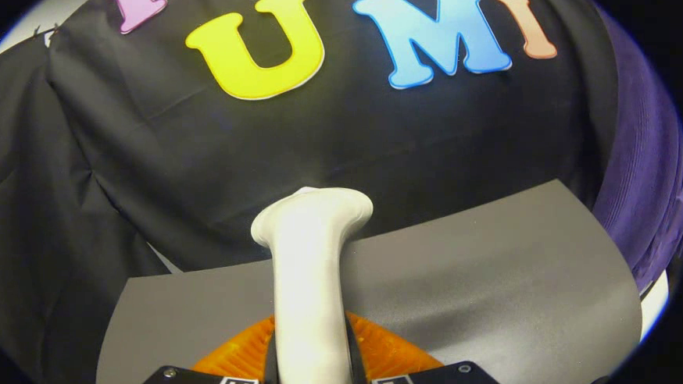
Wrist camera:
Prompt: What's the distance from my viewpoint to point (437,170)? Measure in inches.
Response: From where the picture was taken, point (437,170) is about 28.2 in away.

Prompt: Any white garment steamer in view? Yes or no?
Response: yes

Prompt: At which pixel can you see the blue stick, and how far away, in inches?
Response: I can't see the blue stick here.

